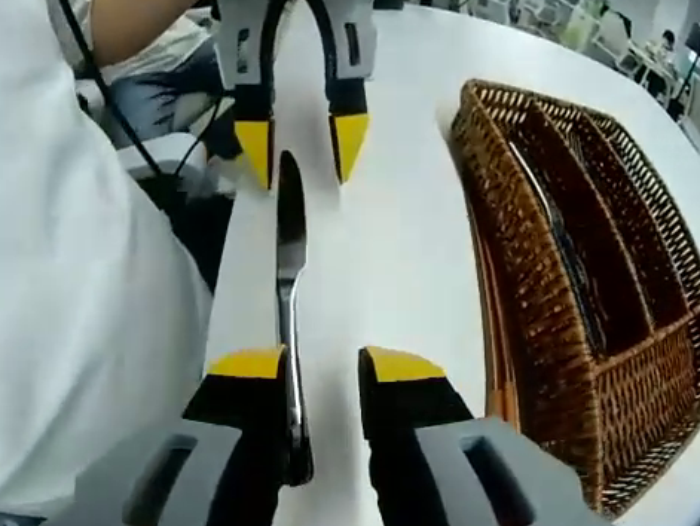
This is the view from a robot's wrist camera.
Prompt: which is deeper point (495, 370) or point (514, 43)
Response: point (514, 43)

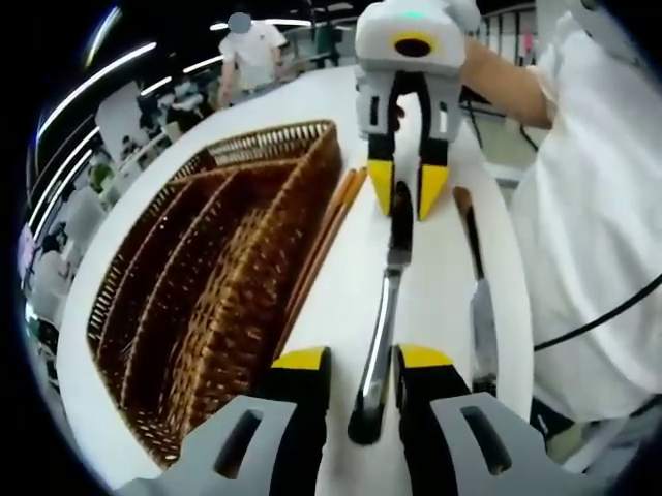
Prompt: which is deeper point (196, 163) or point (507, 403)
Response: point (196, 163)

